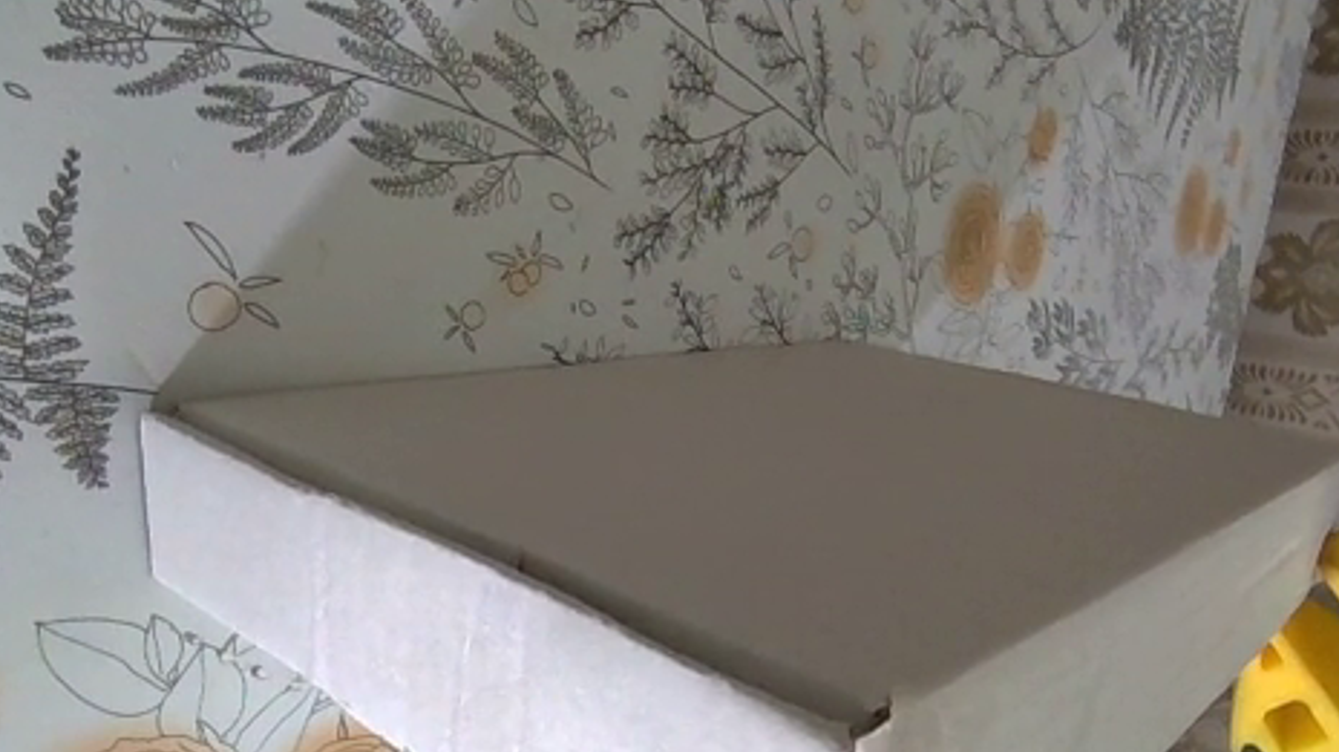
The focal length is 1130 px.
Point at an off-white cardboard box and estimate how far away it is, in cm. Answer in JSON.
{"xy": [686, 600], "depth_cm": 12.1}
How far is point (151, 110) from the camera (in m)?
0.164
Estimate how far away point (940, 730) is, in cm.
11.1
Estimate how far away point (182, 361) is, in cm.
17.5
